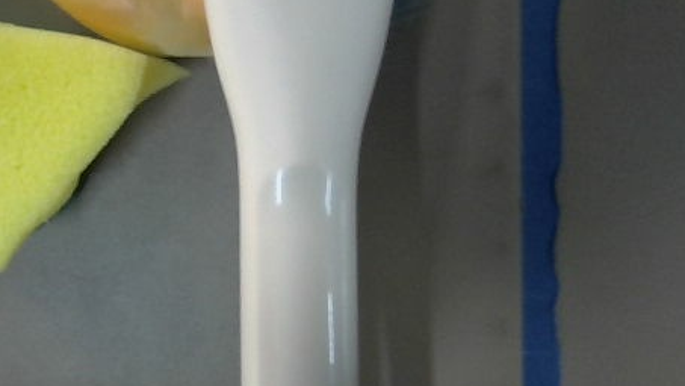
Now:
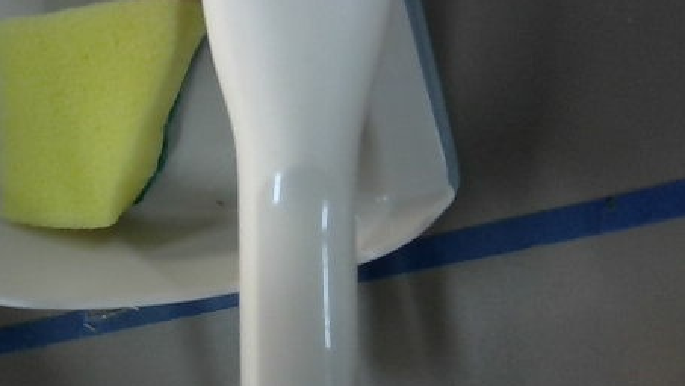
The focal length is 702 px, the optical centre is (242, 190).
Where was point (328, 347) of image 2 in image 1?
moved
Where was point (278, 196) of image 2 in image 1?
moved
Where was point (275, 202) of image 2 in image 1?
moved
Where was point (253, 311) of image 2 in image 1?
moved
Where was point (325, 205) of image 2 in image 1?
moved
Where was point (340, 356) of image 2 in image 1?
moved
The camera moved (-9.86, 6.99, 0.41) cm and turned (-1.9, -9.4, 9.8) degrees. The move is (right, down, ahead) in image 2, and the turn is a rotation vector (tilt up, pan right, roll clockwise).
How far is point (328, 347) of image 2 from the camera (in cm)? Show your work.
In image 1: it moved, so can't triangulate
Estimated depth ≈ 13.9 cm
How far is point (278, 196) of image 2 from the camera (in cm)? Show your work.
In image 1: it moved, so can't triangulate
Estimated depth ≈ 14.1 cm
